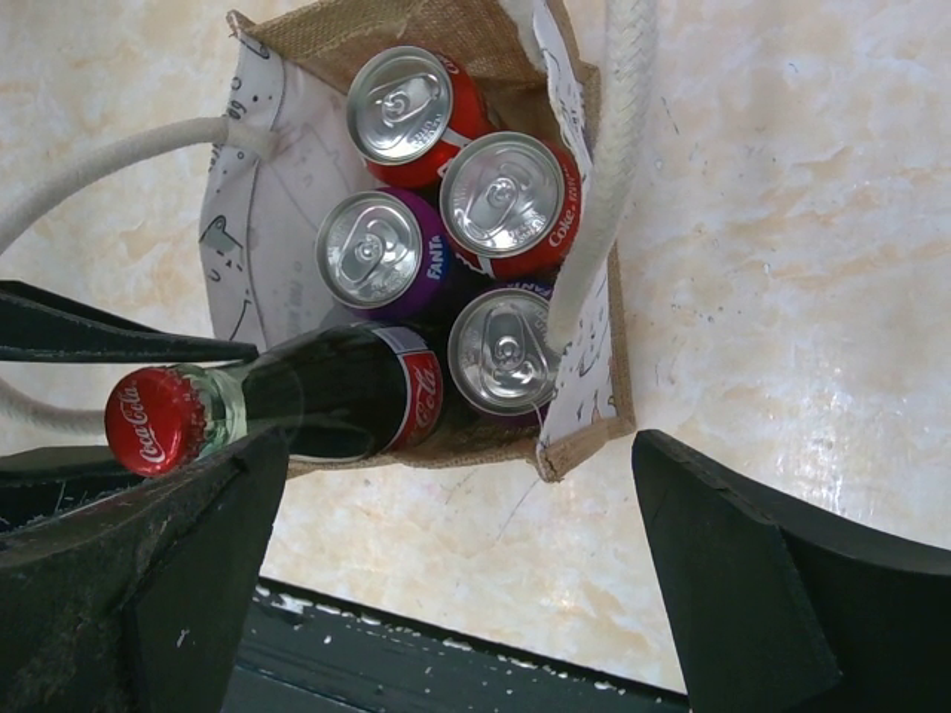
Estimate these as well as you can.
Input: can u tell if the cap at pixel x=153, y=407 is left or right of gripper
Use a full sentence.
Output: With the gripper as reference, the cap at pixel x=153, y=407 sits to the left.
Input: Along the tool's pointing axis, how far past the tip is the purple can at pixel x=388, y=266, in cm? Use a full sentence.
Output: Ignoring sideways offset, the purple can at pixel x=388, y=266 is ahead of the fingertips along the gripper's axis by 12.2 centimeters.
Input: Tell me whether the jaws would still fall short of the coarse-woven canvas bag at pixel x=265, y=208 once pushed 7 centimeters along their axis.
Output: yep
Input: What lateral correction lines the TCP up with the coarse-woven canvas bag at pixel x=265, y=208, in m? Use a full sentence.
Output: The left-right offset of the coarse-woven canvas bag at pixel x=265, y=208 with respect to the end effector is 0.102 meters to the left.
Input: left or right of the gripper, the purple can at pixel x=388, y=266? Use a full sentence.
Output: Relative to the end effector, the purple can at pixel x=388, y=266 falls on the left.
